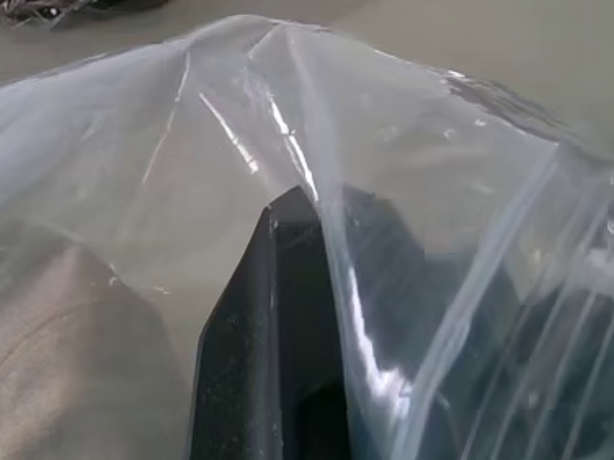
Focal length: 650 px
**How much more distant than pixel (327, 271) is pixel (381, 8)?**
38.3 cm

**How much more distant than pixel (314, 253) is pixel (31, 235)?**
8.5 cm

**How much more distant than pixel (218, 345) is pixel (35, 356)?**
7.6 cm

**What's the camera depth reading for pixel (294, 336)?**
6.8 cm

